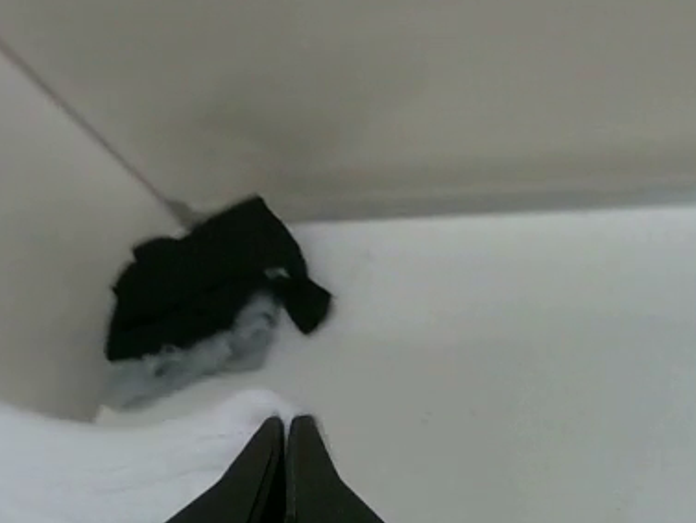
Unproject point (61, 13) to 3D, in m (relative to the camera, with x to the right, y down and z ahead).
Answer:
(-0.284, -0.244, 0.731)

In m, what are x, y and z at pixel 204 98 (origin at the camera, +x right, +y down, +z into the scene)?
(-0.151, -0.168, 0.772)

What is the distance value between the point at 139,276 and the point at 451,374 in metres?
0.409

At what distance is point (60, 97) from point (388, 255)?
446 mm

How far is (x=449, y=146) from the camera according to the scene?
70.3 centimetres

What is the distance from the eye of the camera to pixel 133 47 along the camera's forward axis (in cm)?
73.8

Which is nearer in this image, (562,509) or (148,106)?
(562,509)

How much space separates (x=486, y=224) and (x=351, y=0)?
236 millimetres

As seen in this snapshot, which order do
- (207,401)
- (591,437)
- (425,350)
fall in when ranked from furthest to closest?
(207,401)
(425,350)
(591,437)

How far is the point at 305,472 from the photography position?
0.108m

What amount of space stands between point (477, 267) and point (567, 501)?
23.4cm

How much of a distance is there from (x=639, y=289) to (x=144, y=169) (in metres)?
0.633

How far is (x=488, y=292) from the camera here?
64.7 centimetres

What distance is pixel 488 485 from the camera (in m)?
0.544

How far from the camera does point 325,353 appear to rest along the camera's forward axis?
70.1 centimetres

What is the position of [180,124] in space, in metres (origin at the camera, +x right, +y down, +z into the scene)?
(-0.191, -0.153, 0.831)

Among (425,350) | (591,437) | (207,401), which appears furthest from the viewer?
(207,401)

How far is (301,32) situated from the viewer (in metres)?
0.638

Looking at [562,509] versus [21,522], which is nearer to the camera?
[21,522]

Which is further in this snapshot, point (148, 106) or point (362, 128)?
point (148, 106)

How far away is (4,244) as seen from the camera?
81.5 centimetres

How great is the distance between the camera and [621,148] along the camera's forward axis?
62.6cm

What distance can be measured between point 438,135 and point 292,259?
189 mm
